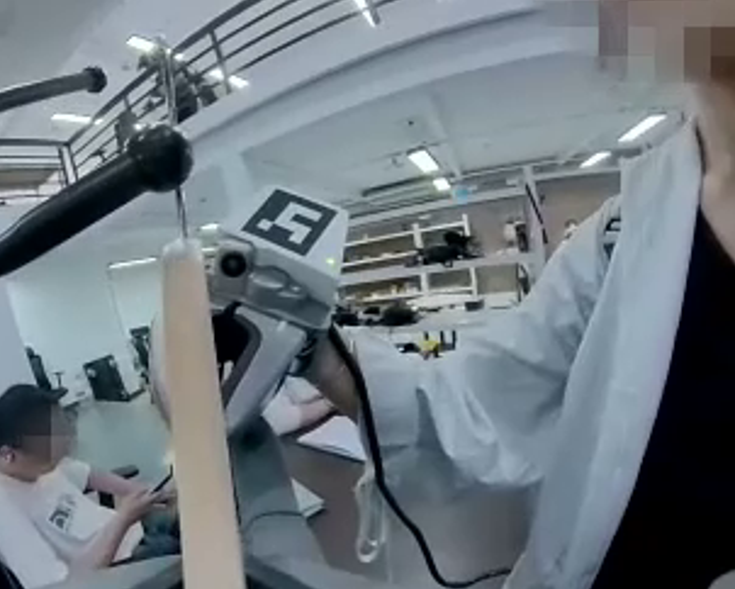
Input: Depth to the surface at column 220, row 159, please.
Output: 3.22m
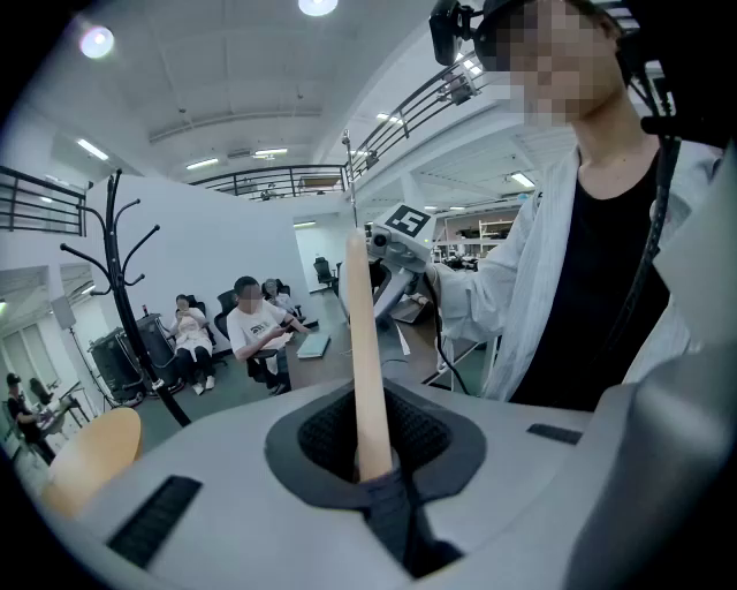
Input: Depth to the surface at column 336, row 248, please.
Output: 6.16m
